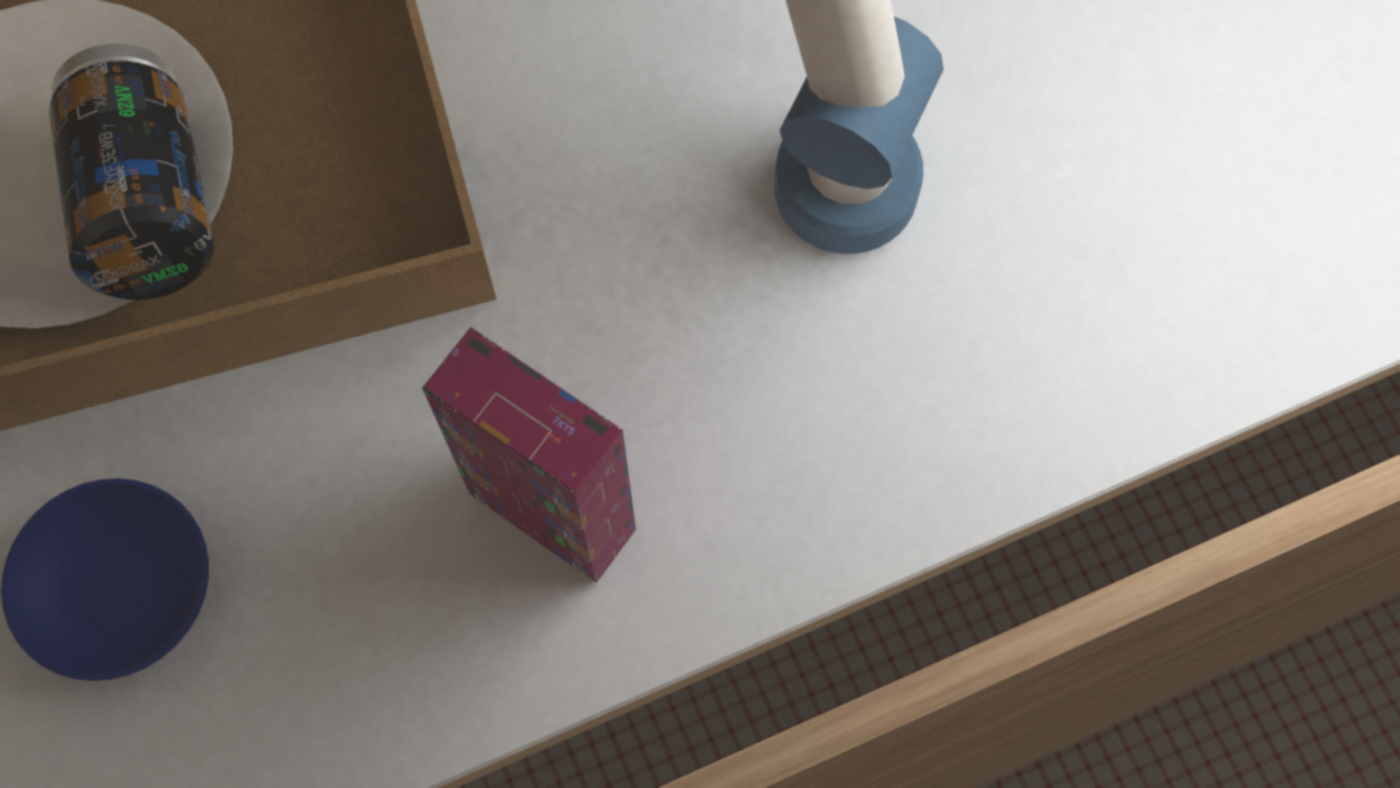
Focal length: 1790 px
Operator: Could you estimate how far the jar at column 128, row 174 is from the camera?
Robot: 98.9 cm.
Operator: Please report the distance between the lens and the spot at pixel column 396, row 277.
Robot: 101.2 cm.
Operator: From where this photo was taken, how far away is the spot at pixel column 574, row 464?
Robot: 84.8 cm.
